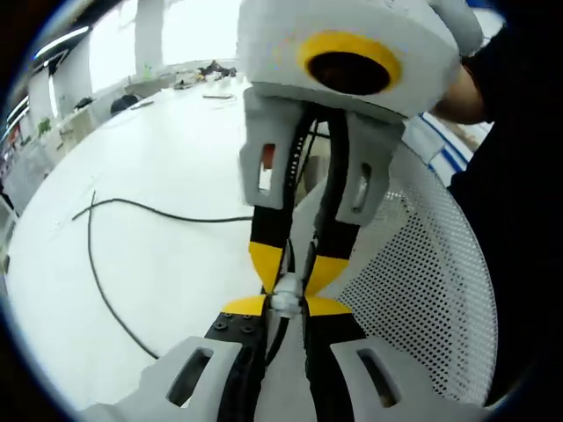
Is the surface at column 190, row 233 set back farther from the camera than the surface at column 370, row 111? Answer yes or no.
Yes.

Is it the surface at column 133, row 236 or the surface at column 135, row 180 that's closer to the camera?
The surface at column 133, row 236.

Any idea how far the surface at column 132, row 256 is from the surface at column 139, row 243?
~2.7 cm.

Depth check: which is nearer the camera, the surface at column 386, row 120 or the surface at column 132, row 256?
The surface at column 386, row 120.

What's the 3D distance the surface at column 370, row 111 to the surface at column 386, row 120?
~1.0 cm.

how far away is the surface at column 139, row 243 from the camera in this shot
~25.6 cm.

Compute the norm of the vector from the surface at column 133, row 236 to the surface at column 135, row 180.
~17.7 cm.

